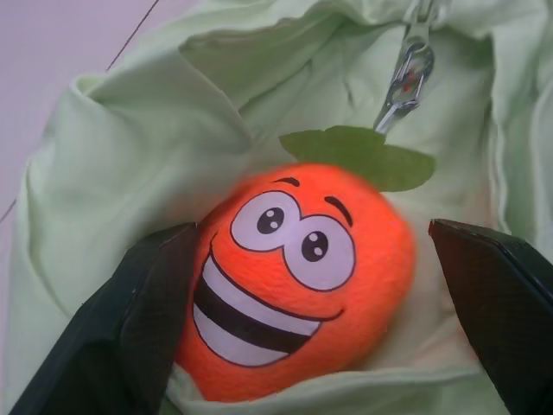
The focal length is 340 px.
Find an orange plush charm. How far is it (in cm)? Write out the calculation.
Location: (306, 254)
Edges: (281, 389), (321, 165)
Span in the image = sqrt((321 - 281)**2 + (389 - 165)**2) = 228 px
Actual span ~ 6.1 cm
Distance from the camera = focal length * actual span / span in the image = 340 * 6.1 / 228 = 9.1 cm
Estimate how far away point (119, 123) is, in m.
0.091
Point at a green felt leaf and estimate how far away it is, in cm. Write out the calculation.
Location: (394, 169)
Edges: (299, 132), (428, 178)
Span in the image = sqrt((428 - 299)**2 + (178 - 132)**2) = 137 px
Actual span ~ 5.0 cm
Distance from the camera = focal length * actual span / span in the image = 340 * 5.0 / 137 = 12.4 cm
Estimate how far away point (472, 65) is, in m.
0.127
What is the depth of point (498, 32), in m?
0.120
